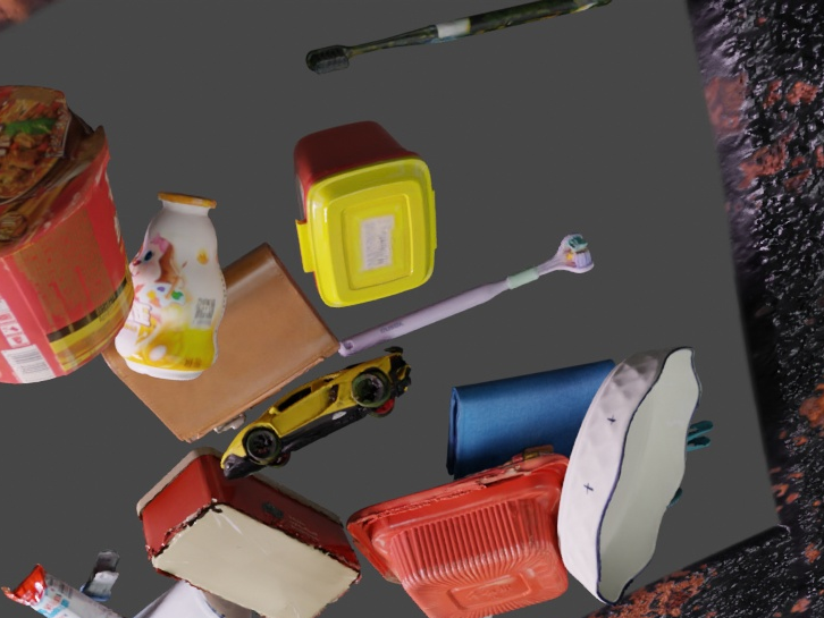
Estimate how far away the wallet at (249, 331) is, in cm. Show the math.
Endpoints: (142, 403), (304, 295)
Real size ~ 13.1 cm
Size in the image = sqrt((304 - 142)**2 + (403 - 295)**2) = 195 px
Focal length ~ 1040 px
Depth = focal length * real size / size in the image = 1040 * 13.1 / 195 = 69.9 cm
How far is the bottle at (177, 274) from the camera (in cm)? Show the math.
Endpoints: (193, 196), (158, 378)
Real size ~ 11.2 cm
Size in the image = sqrt((193 - 158)**2 + (378 - 196)**2) = 185 px
Depth = focal length * real size / size in the image = 1040 * 11.2 / 185 = 63.0 cm
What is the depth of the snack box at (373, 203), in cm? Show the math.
Endpoints: (364, 121), (364, 303)
Real size ~ 10.9 cm
Size in the image = 303 - 121 = 182 px
Depth = focal length * real size / size in the image = 1040 * 10.9 / 182 = 62.3 cm
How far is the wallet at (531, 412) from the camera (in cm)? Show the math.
Endpoints: (450, 398), (614, 368)
Real size ~ 13.4 cm
Size in the image = sqrt((614 - 450)**2 + (398 - 368)**2) = 167 px
Depth = focal length * real size / size in the image = 1040 * 13.4 / 167 = 83.4 cm
